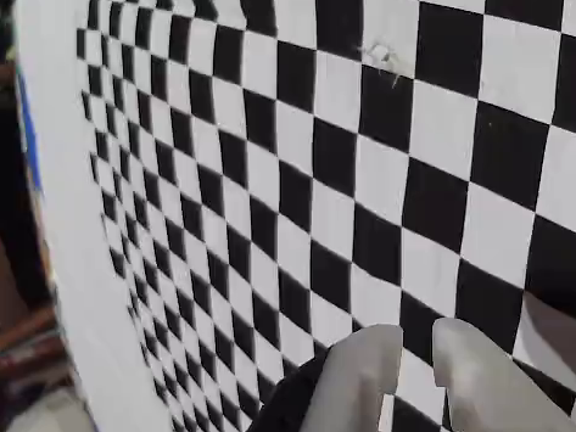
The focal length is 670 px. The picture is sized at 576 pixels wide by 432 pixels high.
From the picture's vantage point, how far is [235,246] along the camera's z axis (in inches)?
10.33

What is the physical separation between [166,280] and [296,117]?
6.65 inches

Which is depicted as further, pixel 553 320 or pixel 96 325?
pixel 96 325

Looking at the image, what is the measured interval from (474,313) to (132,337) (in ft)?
1.062

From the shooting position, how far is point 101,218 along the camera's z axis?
0.417 meters

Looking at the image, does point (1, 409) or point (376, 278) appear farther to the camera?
point (1, 409)

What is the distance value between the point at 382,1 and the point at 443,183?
0.158 feet

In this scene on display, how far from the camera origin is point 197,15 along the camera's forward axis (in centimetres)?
24.1

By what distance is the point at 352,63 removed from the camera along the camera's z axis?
6.89 inches

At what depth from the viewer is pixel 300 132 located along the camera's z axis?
204mm

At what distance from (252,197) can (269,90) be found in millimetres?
45

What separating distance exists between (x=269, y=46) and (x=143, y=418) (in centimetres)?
37.6

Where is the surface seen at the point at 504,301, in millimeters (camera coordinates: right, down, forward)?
(52, 20, 153)

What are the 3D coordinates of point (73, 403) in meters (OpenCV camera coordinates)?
(-0.465, 0.388, 1.278)

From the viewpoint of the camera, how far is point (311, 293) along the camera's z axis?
0.223 m

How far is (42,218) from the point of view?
604mm

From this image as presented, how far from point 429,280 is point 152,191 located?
0.186 meters

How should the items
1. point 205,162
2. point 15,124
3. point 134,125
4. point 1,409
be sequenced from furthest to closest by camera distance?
point 1,409, point 15,124, point 134,125, point 205,162

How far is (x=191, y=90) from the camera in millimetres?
257

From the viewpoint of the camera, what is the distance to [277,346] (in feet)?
0.842

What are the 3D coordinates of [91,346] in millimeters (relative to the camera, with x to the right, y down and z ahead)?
(-182, 116, 569)

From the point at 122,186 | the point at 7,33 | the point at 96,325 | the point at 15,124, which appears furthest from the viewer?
the point at 15,124
